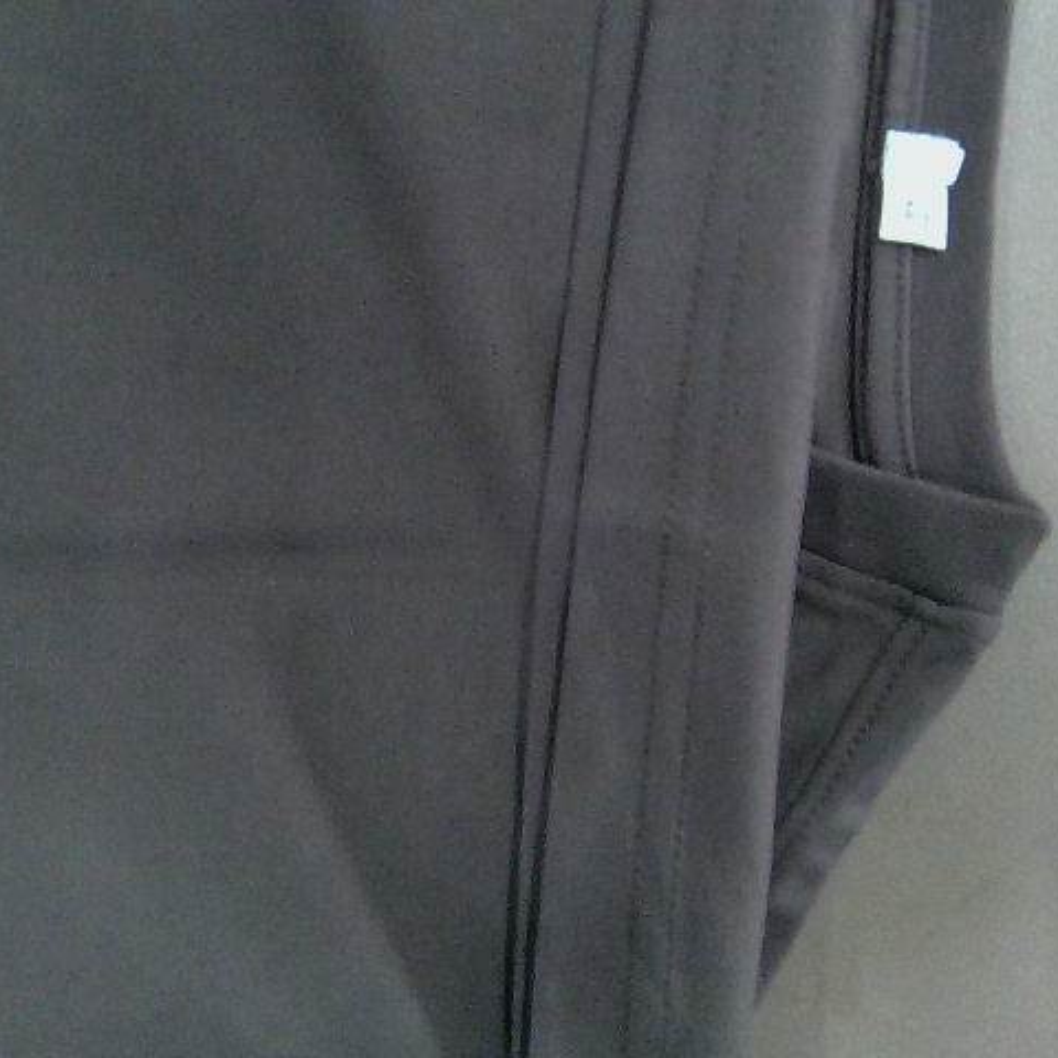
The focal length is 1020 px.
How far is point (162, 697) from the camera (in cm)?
16.9
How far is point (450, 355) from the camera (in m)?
0.172
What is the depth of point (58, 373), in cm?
17.3
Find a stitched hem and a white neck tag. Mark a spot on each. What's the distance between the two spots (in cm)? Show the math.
Stitched hem: pixel (587, 552), depth ≈ 16.9 cm
White neck tag: pixel (918, 190), depth ≈ 17.3 cm
Gap across the image ≈ 8.3 cm
Depth gap = 17.3 − 16.9 = 0.4 cm
Straight-line distance = √(gap across the image² + depth gap²) = √(8.3² + 0.4²) = 8.3 cm
